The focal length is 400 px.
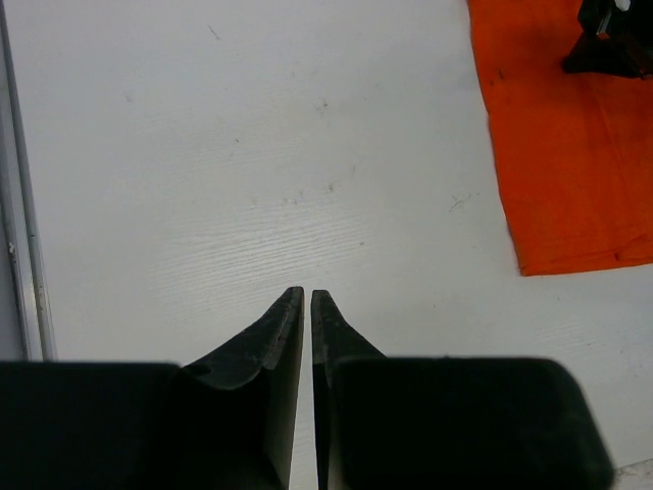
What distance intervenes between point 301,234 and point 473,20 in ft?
0.969

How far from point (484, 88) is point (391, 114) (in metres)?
0.104

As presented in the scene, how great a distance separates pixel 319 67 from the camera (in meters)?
0.406

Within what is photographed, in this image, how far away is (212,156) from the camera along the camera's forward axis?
1.272 ft

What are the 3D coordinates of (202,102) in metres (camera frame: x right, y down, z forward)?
(-0.118, -0.147, 0.393)

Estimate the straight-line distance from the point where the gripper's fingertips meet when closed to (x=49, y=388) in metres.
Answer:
0.118

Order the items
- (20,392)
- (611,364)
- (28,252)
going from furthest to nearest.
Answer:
1. (611,364)
2. (28,252)
3. (20,392)

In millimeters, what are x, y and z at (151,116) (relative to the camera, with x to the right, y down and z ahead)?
(-167, -131, 387)

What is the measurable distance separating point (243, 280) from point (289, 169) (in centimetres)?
11.6

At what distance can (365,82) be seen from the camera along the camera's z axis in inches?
16.07

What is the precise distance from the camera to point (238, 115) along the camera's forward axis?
1.292 ft

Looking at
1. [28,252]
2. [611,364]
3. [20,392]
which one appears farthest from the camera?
[611,364]

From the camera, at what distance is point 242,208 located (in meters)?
0.384

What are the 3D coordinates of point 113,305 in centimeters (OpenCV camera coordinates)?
(-19.2, 5.0, 36.5)

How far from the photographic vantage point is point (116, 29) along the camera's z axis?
394mm

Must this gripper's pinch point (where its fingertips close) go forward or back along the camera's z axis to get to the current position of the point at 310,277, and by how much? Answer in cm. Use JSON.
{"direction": "forward", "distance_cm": 23.3}

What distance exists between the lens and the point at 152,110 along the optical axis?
1.272ft

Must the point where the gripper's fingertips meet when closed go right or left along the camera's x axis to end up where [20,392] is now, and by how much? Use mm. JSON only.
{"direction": "left", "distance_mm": 20}

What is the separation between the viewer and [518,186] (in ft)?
1.325

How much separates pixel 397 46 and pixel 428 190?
0.513 feet

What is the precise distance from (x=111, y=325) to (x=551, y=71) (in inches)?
20.08

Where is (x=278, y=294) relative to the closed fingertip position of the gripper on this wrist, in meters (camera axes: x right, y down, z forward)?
(-0.036, 0.024, 0.229)

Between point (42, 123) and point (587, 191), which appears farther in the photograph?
point (587, 191)

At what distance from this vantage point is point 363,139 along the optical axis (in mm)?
401

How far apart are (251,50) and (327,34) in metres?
0.080

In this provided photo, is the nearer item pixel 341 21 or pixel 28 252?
pixel 28 252
